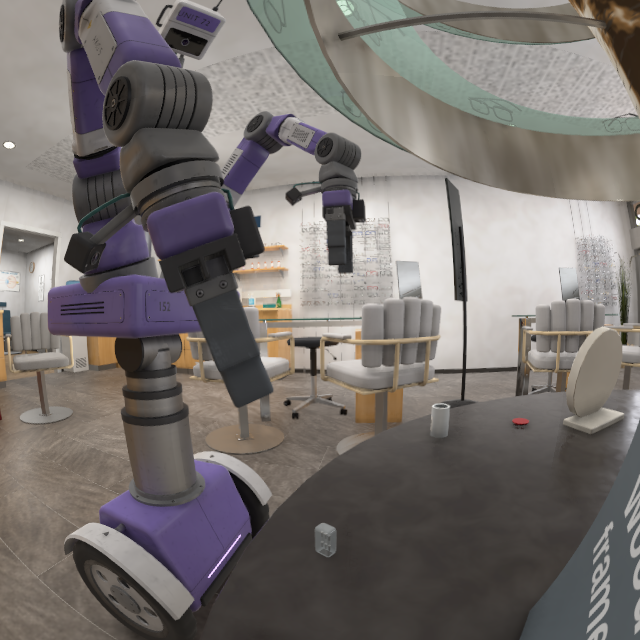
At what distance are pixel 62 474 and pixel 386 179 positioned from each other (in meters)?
4.505

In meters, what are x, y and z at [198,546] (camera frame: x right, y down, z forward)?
(-0.273, 0.508, 0.543)

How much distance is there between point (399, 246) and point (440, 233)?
23.01 inches

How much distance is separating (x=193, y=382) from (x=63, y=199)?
11.802 ft

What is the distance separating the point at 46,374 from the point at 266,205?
4.169 m

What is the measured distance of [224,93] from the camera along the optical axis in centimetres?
210.3

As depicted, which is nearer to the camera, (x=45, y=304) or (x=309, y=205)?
(x=309, y=205)

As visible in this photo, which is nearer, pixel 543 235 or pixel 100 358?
pixel 543 235

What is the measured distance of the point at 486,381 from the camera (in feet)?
10.547

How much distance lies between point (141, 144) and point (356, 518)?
362 millimetres

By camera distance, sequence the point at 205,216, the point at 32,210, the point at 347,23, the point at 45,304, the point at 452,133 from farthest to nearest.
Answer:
the point at 45,304 → the point at 32,210 → the point at 452,133 → the point at 347,23 → the point at 205,216

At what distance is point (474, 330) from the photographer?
3753 millimetres

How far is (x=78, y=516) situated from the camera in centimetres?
81.9

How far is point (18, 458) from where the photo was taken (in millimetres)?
1084

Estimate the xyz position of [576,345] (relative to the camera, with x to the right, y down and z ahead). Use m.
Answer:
(1.547, 0.154, 1.457)

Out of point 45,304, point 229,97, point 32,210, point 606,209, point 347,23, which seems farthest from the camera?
point 45,304

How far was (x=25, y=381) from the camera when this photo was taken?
277.9cm

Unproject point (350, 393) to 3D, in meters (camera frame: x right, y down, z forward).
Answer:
(0.303, 0.731, 3.068)

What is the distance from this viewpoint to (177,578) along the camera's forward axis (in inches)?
17.63

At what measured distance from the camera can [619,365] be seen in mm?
404

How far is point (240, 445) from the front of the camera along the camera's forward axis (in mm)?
1744

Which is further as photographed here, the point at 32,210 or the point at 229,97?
the point at 32,210

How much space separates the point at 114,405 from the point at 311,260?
2.979m
